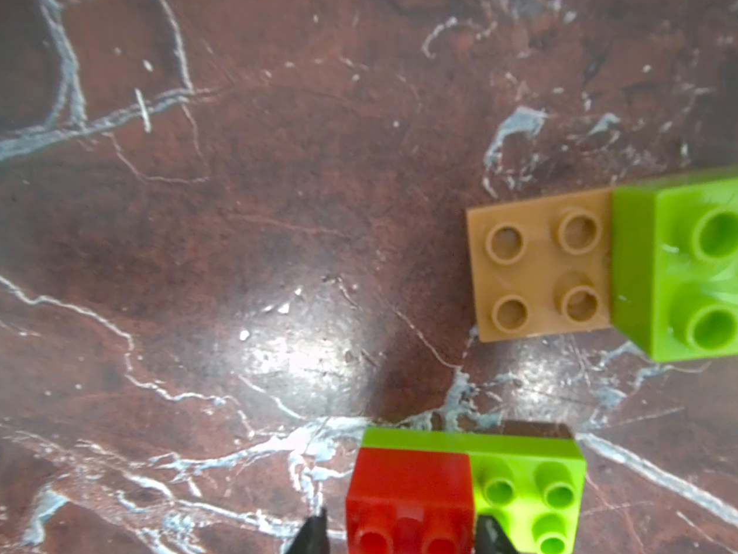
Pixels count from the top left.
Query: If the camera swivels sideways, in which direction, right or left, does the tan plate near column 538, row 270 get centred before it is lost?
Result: right
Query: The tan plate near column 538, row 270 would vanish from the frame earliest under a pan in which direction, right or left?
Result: left
